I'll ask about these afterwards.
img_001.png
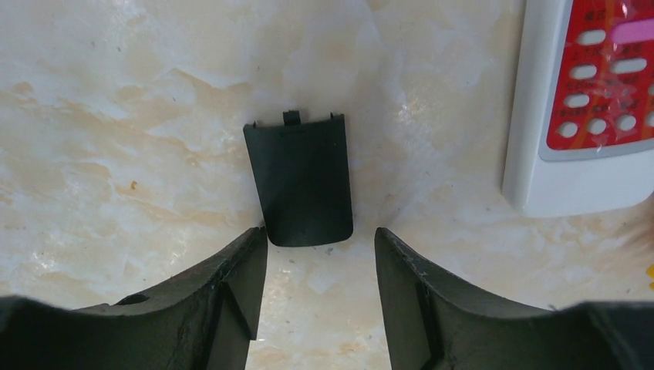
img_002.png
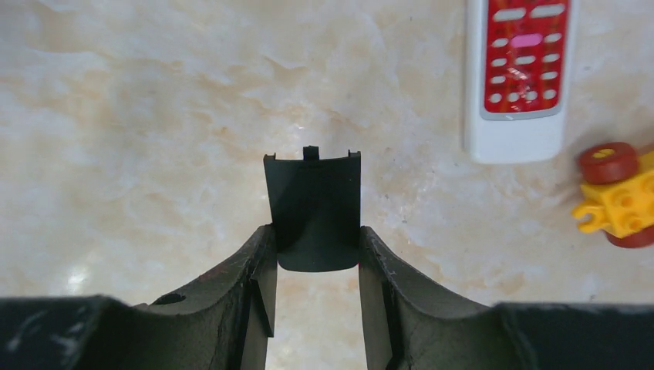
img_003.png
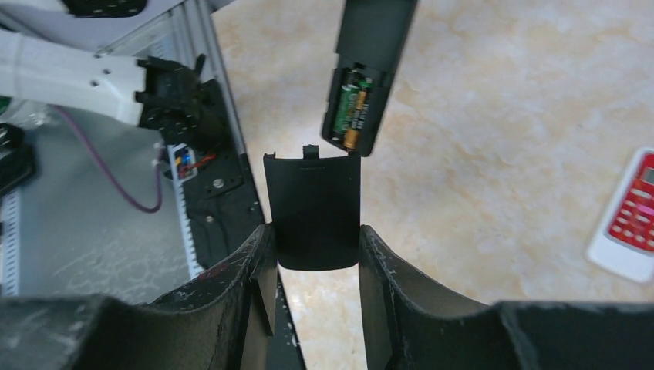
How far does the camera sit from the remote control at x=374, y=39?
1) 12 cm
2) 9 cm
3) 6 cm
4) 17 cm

4

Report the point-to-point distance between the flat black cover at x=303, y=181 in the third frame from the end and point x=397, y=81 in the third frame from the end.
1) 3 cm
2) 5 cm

2

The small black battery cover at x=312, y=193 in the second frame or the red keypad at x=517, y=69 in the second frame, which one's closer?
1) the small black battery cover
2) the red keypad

1

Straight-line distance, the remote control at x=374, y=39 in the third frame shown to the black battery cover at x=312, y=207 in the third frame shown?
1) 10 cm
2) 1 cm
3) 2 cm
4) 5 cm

1

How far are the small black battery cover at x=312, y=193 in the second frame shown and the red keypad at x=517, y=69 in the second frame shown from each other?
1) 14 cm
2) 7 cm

1

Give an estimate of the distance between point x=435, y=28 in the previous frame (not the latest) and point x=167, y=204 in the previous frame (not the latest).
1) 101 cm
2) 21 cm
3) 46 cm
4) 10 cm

2

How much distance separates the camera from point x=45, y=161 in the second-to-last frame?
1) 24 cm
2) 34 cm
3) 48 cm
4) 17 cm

1

